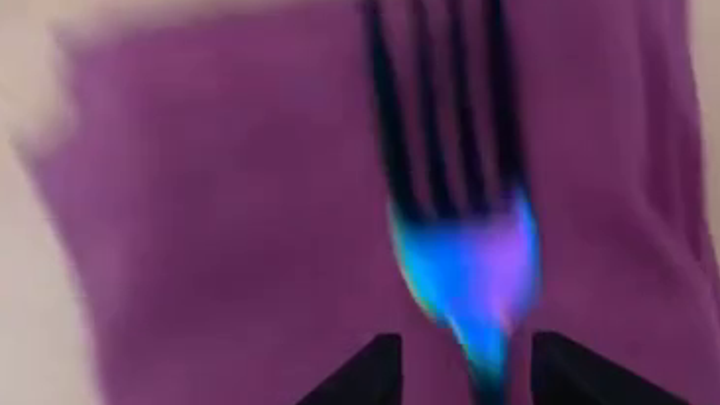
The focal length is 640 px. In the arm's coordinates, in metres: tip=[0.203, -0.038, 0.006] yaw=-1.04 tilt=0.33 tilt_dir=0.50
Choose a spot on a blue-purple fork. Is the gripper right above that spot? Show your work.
Blue-purple fork: at (473, 262)
Going straight down, the gripper lands at: (463, 347)
Offset right in the picture ≈ 0.002 m
Offset up in the picture ≈ 0.016 m
Picture right, in the arm's axes = (cos(yaw), sin(yaw)) = (cos(-1.04), sin(-1.04)) = (0.506, -0.862)
Picture up, in the arm's axes = (-sin(yaw), cos(yaw)) = (0.862, 0.506)
Move = offset right × picture right + offset up × picture up = 0.002 × (0.506, -0.862) + 0.016 × (0.862, 0.506) = (0.015, 0.006) m
Goal = tip + move = (0.203, -0.038) + (0.015, 0.006) = (0.218, -0.032) m
Distance to move = √(0.015² + 0.006²) = 0.016 m
Lined up (within 0.02 m)? 0.016 < 0.02, so yes
